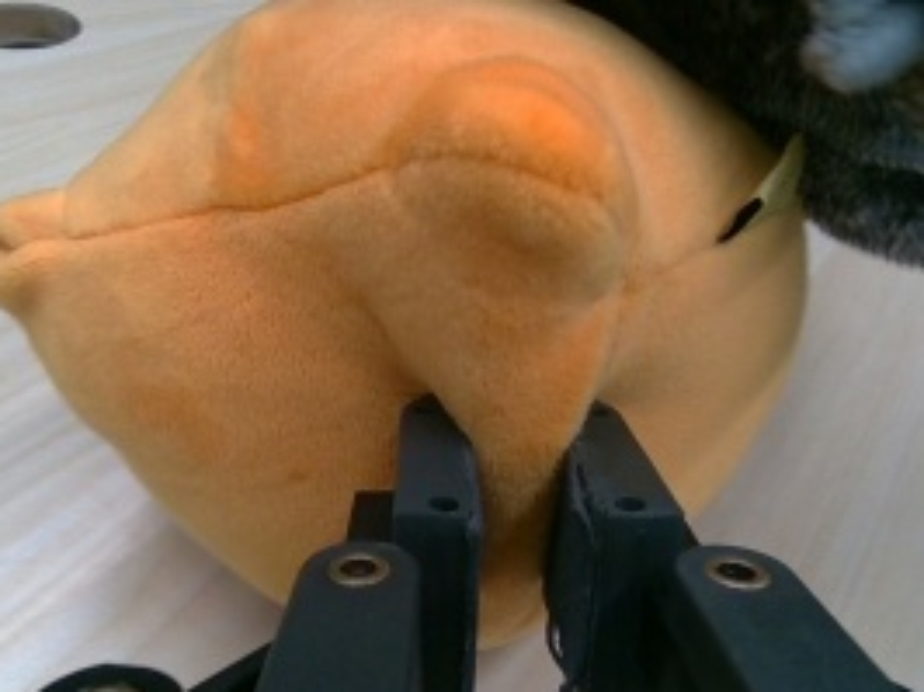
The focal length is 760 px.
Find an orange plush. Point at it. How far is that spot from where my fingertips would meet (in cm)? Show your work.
Where the fingertips would meet: pixel (505, 467), depth ≈ 11.4 cm
Orange plush: pixel (401, 224), depth ≈ 9.3 cm
Ahead = object depth - fingertip depth = 9.3 - 11.4 = -2.1 cm
Right of the fingertips ≈ -1.5 cm
Down from the fingertips ≈ -3.1 cm
Straight-line distance = √(ahead² + right² + down²) = √((-2.1)² + (-1.5)² + (-3.1)²) = 4.0 cm
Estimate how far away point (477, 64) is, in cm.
8.7
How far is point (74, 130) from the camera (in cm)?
27.7
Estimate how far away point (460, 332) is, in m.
0.09
